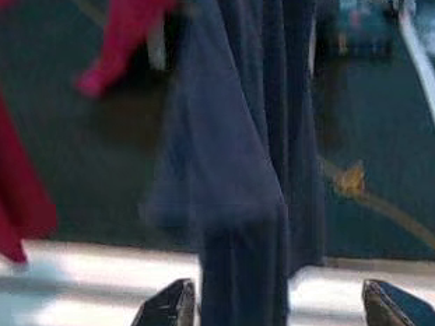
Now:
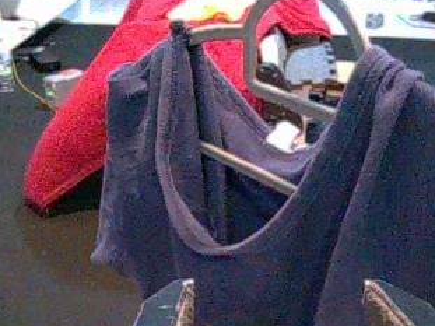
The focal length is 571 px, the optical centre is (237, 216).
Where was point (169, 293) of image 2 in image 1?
on the gripper
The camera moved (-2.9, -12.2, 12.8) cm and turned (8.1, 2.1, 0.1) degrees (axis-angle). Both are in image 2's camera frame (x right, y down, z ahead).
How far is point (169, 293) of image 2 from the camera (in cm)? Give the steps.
Match in image 1: it moves with the camera, so can't triangulate
Depth: about 10.5 cm
